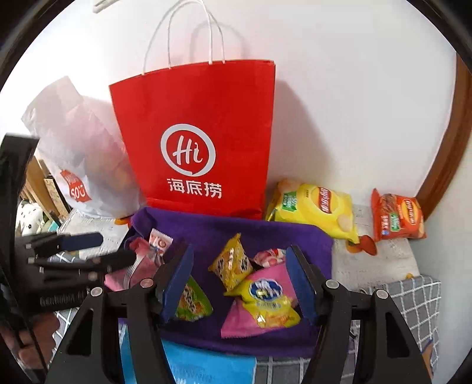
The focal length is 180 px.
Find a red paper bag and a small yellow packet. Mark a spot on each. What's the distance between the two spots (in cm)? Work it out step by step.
Red paper bag: at (195, 125), depth ≈ 20.8 cm
Small yellow packet: at (232, 265), depth ≈ 20.3 cm
Offset across the image ≈ 17.6 cm
Depth offset = 20.8 − 20.3 = 0.5 cm
Total distance = √(offset across the image² + depth offset²) = √(17.6² + 0.5²) = 17.6 cm
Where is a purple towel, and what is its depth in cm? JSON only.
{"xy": [209, 234], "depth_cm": 31.3}
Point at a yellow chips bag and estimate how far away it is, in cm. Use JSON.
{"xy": [317, 206], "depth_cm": 31.8}
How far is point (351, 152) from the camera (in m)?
0.312
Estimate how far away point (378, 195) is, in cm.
33.5
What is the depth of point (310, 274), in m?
0.079
